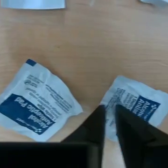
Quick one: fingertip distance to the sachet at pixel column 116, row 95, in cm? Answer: 1.3
